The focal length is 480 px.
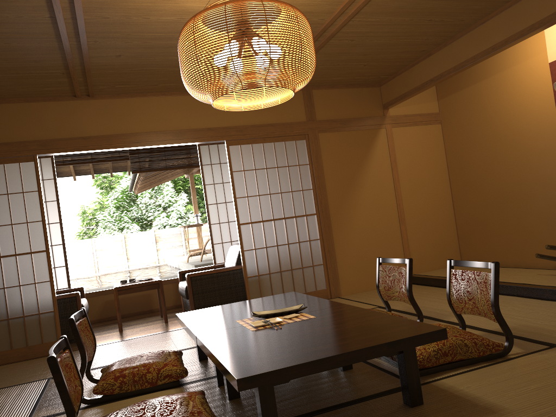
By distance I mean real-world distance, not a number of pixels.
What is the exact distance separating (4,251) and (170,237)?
5468mm

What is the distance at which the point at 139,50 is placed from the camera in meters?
3.93

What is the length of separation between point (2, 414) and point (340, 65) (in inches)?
166

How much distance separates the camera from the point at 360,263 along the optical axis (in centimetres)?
574

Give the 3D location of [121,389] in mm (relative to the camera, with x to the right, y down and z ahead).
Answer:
(-960, 1054, 2960)

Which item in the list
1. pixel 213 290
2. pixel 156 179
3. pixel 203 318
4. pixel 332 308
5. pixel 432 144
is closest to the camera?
pixel 332 308

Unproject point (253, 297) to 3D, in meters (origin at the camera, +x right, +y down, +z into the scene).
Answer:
(-0.41, 1.33, 8.08)

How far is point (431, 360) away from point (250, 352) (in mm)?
1033

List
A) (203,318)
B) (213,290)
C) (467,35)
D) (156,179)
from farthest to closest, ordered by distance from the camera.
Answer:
(156,179), (213,290), (467,35), (203,318)

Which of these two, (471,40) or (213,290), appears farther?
(213,290)

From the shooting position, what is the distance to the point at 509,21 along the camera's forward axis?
159 inches

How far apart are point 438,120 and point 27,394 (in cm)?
538

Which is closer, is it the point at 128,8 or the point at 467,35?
the point at 128,8

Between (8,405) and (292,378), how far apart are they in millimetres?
2211

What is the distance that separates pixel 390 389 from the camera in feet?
8.24

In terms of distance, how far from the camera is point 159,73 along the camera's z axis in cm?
453

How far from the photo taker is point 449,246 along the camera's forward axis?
20.2ft

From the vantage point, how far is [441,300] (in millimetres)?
4605

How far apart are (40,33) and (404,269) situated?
3.16m

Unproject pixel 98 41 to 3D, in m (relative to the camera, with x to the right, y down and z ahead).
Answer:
(-1.36, -1.34, 3.65)

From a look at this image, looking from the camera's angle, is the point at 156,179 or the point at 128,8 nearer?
the point at 128,8

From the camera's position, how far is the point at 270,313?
9.89 feet

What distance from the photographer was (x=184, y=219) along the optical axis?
716 inches
